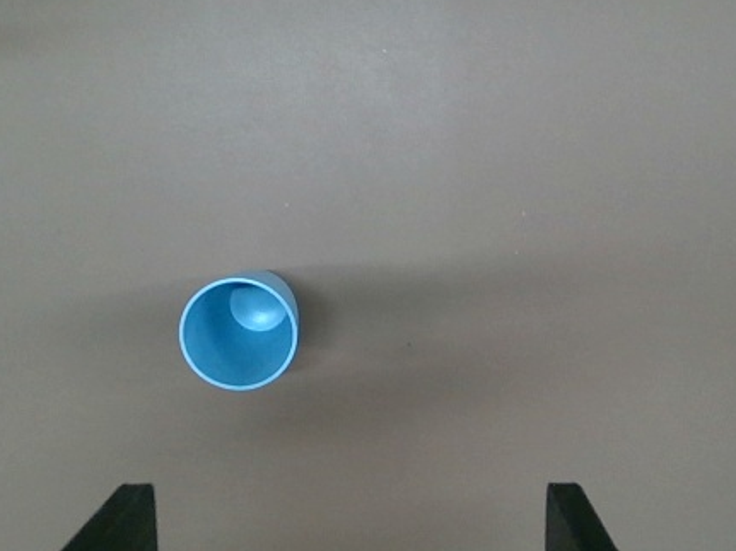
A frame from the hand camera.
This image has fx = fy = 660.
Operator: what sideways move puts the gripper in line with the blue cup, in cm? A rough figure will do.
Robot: 12 left
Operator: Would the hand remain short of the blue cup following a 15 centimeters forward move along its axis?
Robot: yes
